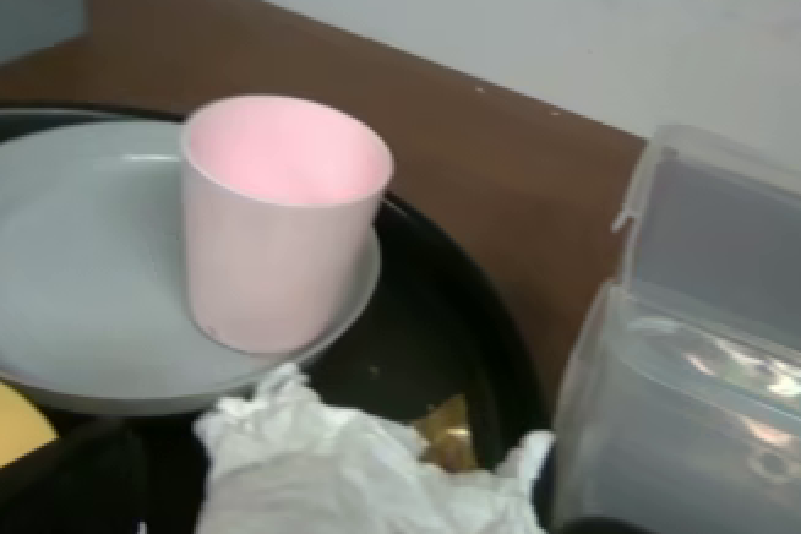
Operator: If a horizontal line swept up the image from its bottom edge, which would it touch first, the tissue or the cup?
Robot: the tissue
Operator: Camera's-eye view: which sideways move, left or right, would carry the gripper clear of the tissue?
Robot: right
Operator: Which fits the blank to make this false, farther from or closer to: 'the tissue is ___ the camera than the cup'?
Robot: farther from
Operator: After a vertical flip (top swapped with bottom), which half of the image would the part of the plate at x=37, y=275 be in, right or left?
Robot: left
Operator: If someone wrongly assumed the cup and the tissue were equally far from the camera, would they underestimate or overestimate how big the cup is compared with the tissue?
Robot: underestimate
